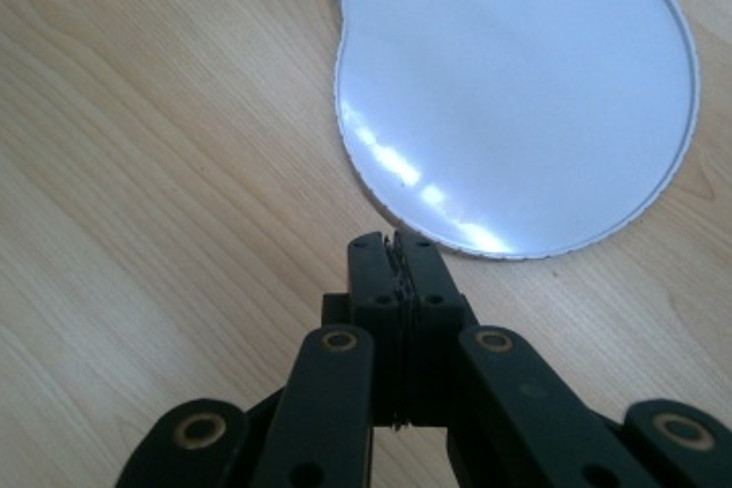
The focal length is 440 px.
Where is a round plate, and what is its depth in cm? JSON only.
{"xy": [517, 104], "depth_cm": 20.9}
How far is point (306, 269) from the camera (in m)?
0.223
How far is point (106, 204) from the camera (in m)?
0.234
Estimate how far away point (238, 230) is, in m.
0.227
